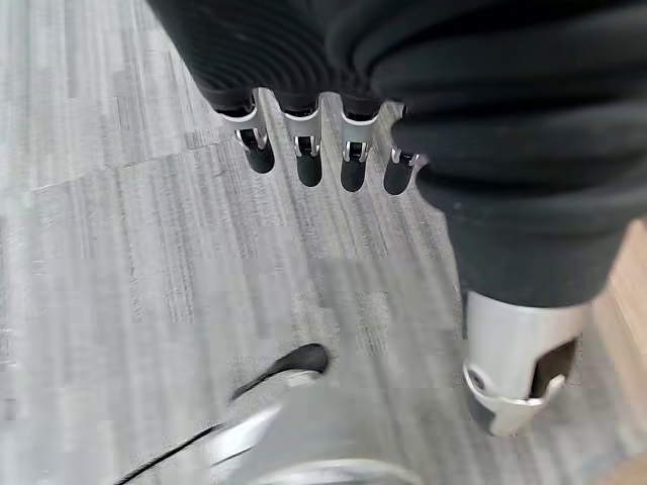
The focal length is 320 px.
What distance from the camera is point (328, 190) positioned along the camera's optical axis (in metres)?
0.667

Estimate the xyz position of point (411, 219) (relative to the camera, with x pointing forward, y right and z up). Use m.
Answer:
(0.648, 0.169, 0.083)

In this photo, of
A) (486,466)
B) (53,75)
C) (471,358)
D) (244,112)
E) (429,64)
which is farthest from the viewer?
(53,75)

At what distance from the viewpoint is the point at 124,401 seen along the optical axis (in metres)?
0.567

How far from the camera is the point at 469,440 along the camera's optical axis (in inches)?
21.51

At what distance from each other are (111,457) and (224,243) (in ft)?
1.386

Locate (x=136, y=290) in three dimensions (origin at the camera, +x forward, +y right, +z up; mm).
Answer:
(616, -376, -59)

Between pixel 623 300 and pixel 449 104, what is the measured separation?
2.226 feet

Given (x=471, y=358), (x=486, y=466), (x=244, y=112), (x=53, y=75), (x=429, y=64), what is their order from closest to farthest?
1. (x=429, y=64)
2. (x=471, y=358)
3. (x=244, y=112)
4. (x=486, y=466)
5. (x=53, y=75)

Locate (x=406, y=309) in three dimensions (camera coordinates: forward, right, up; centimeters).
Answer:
(60.3, 14.8, -9.5)

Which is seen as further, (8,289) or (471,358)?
(8,289)

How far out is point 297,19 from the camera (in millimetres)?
60

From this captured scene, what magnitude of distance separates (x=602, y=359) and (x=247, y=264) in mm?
688

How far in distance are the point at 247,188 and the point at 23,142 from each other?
0.522m

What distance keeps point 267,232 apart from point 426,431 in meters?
0.473

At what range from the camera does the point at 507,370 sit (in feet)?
0.239

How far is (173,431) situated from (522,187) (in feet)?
2.190

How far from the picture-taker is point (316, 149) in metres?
0.173

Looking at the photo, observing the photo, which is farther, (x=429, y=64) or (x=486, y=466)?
(x=486, y=466)

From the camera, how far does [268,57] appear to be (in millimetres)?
73

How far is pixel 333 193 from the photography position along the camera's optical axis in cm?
66.5

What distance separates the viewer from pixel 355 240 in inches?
25.19
